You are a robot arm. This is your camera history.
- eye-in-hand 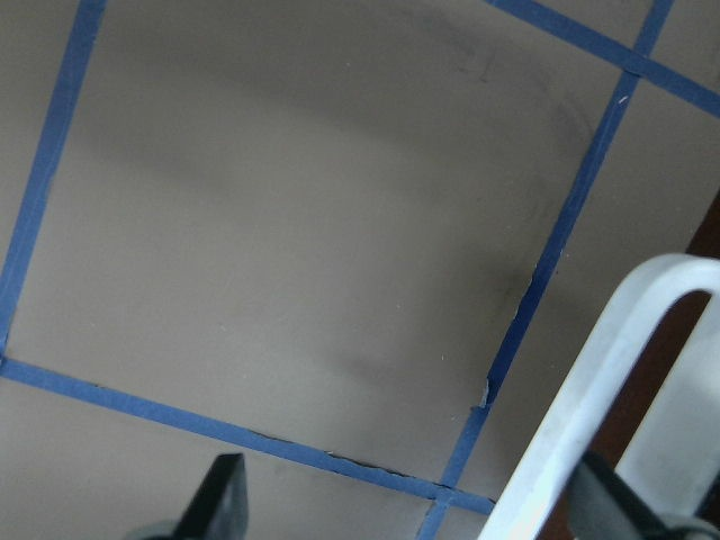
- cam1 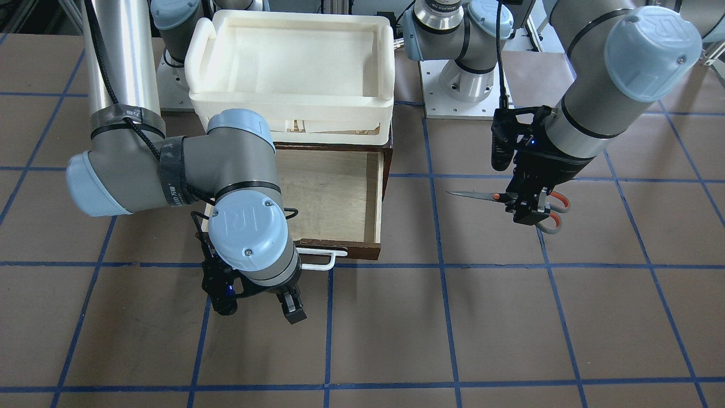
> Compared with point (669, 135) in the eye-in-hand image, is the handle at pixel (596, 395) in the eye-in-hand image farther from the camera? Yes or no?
No.
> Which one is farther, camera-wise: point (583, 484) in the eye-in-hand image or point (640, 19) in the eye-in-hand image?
point (640, 19) in the eye-in-hand image
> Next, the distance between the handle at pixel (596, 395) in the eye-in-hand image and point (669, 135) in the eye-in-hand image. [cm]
19.2
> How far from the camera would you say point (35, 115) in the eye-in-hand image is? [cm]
22.4
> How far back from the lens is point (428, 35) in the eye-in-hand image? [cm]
23.8
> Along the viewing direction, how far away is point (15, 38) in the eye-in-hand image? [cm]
21.7
